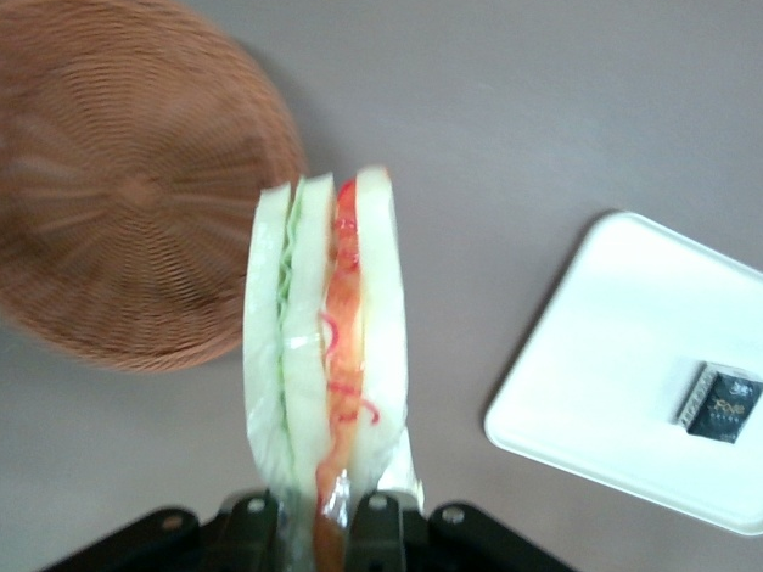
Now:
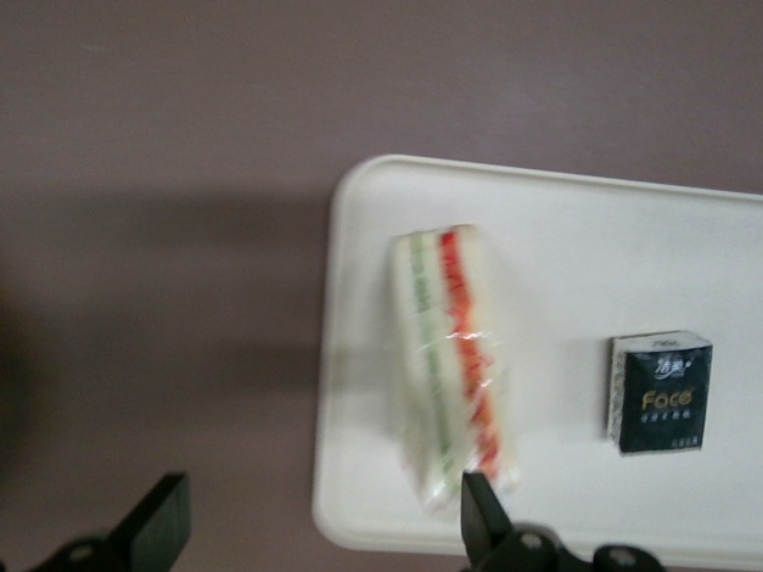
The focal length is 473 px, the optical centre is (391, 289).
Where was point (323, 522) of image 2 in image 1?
[486, 427]
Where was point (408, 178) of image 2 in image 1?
[634, 226]
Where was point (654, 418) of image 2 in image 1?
[718, 416]
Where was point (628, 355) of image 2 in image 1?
[717, 375]
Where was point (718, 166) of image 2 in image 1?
out of view
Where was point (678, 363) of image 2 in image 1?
[745, 387]
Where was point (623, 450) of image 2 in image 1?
[689, 431]
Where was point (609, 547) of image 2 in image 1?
on the gripper
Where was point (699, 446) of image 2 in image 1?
[733, 442]
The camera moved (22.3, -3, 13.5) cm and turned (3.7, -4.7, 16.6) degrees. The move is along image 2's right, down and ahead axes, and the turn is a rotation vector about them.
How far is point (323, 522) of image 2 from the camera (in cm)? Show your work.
Match in image 1: (486, 427)
Lens distortion: small
With the camera's turn undone = (486, 427) rotated by (-3.7, 4.7, -16.6) degrees = (571, 424)
Shift in x = 571 - 323 = 248 px
Pixels from centre = 571 - 391 = 180 px
Depth = (focal length * move right - pixels from centre * move ahead) / shift = (473 * 22.3 - 180 * 13.5) / 248 = (10547.9 - 2430) / 248 = 8117.9 / 248 = 32.7 cm
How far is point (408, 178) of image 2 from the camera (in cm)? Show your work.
Match in image 1: (634, 226)
Lens distortion: small
With the camera's turn undone = (634, 226) rotated by (-3.7, 4.7, -16.6) degrees = (656, 180)
Shift in x = 656 - 408 = 248 px
Pixels from centre = 656 - 391 = 265 px
Depth = (focal length * move right - pixels from centre * move ahead) / shift = (473 * 22.3 - 265 * 13.5) / 248 = (10547.9 - 3577.5) / 248 = 6970.4 / 248 = 28.1 cm
